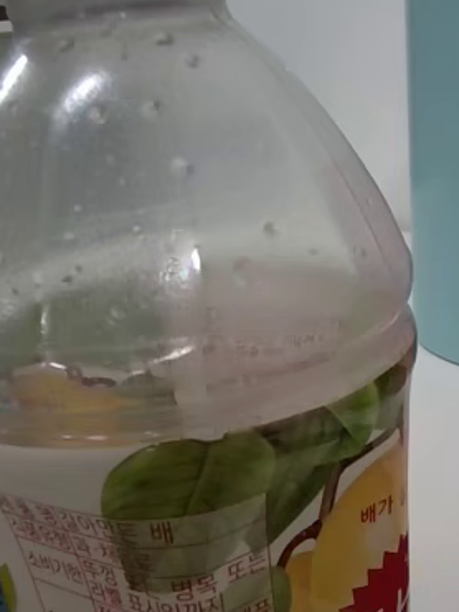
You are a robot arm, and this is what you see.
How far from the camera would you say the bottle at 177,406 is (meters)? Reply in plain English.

The distance from the camera to the bottle at 177,406 is 0.065m.

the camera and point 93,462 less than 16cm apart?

yes

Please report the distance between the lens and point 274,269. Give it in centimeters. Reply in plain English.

Point 274,269 sits 6.7cm from the camera.

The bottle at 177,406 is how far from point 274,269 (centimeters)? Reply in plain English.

Between point 274,269 and the bottle at 177,406, the distance is 1.7cm.

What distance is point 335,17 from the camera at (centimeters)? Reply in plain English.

The camera sees point 335,17 at a depth of 74.7cm.

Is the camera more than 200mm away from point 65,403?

no

